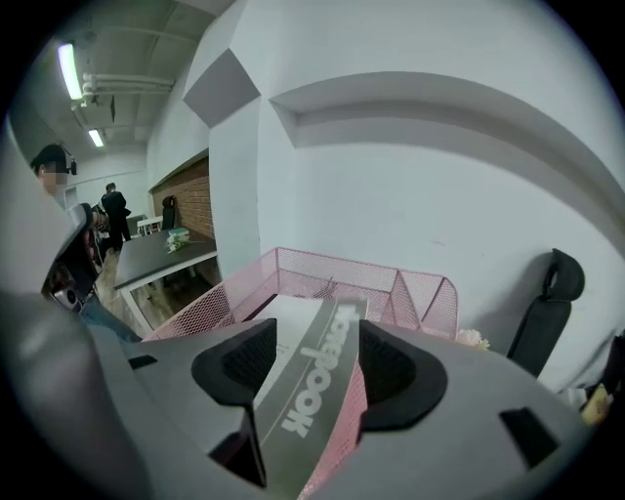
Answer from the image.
<question>I need to know which is nearer the camera, pixel <312, 269> or pixel <383, 268>. Return JSON.</question>
<answer>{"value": "pixel <383, 268>"}</answer>
<question>Measure how far pixel <404, 282> and pixel <335, 281> are from each other. I need it in cm. Round it. Return JSON.</question>
<answer>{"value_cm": 12}</answer>
<question>Pixel <401, 180> and pixel <322, 208>: distance, in cm? Round it. Return JSON.</question>
<answer>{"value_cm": 31}</answer>
<question>Who's farther from the camera here, pixel <335, 281> or pixel <404, 282>? Return JSON.</question>
<answer>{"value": "pixel <335, 281>"}</answer>
<question>Work out how far pixel <440, 182> is from the camera's viewpoint. I need it in cm. Round it. Return JSON.</question>
<answer>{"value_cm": 35}</answer>
